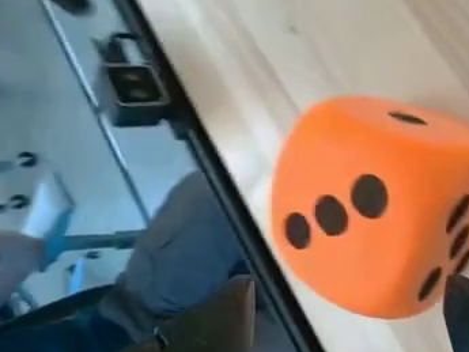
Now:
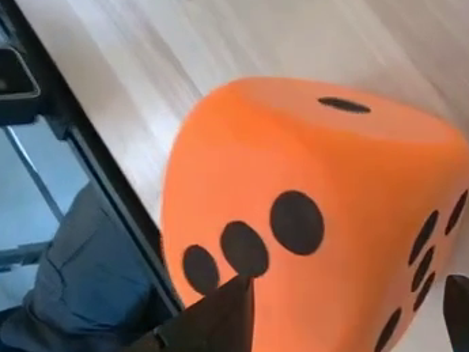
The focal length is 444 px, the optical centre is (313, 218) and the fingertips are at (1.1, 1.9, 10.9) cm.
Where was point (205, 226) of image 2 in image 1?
[304, 198]
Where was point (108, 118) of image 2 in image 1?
[216, 122]
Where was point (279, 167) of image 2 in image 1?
[359, 159]
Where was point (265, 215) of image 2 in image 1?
[347, 190]
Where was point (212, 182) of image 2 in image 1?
[311, 165]
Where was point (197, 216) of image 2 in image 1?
[299, 191]
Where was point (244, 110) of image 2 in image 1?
[335, 120]
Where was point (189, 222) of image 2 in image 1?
[292, 195]
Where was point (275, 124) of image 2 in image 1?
[359, 128]
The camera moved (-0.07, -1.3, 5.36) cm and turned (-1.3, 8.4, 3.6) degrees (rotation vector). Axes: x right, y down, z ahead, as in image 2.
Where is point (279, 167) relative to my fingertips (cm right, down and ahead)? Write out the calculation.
In image 1: (359, 159)
Lens distortion: small
With the camera's turn undone = (359, 159) rotated by (1.3, -8.4, -3.6) degrees = (290, 148)
Disparity in y = 148 − 167 = -19 px
Pixels from centre = 148 − 218 = -70 px
Depth = (focal length × move down − pixels from centre × move ahead) ÷ disparity = (444 × (-1.3) − (-70) × 5.36) ÷ (-19) = (-577.2 − (-375.2)) ÷ (-19) = -202 ÷ (-19) = 10.6 cm
Right of the camera = (x − centre x) × depth ÷ focal length = (279 − 313) × 10.6 ÷ 444 = -0.8 cm
Down from the camera = (y − centre y) × depth ÷ focal length = (167 − 218) × 10.6 ÷ 444 = -1.2 cm
Offset = (right, down, depth) − fingertips = (-0.8, -1.2, 10.6) − (1.1, 1.9, 10.9) = (-1.9, -3.1, -0.3) cm
If I closed now, would that point be between the fingertips? no
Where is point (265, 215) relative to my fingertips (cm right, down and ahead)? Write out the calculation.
In image 1: (347, 190)
Lens distortion: small
With the camera's turn undone = (347, 190) rotated by (1.3, -8.4, -3.6) degrees = (280, 180)
Disparity in y = 180 − 215 = -35 px
Pixels from centre = 180 − 218 = -38 px
Depth = (focal length × move down − pixels from centre × move ahead) ÷ disparity = (444 × (-1.3) − (-38) × 5.36) ÷ (-35) = (-577.2 − (-203.68)) ÷ (-35) = -373.52 ÷ (-35) = 10.7 cm
Right of the camera = (x − centre x) × depth ÷ focal length = (265 − 313) × 10.7 ÷ 444 = -1.2 cm
Down from the camera = (y − centre y) × depth ÷ focal length = (215 − 218) × 10.7 ÷ 444 = -0.1 cm
Offset = (right, down, depth) − fingertips = (-1.2, -0.1, 10.7) − (1.1, 1.9, 10.9) = (-2.3, -2.0, -0.2) cm
If I closed now, would that point be between the fingertips? no
